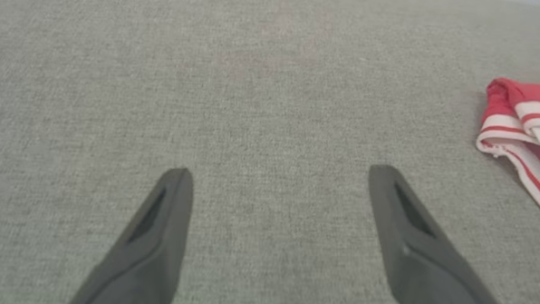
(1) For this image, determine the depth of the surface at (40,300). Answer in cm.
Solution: 15.5cm.
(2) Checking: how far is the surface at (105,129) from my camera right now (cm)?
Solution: 20.7cm.
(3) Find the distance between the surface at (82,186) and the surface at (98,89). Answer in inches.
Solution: 2.5in.
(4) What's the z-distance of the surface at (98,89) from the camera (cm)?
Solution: 22.7cm.
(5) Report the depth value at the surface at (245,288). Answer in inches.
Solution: 6.5in.
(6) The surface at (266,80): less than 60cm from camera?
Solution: Yes.
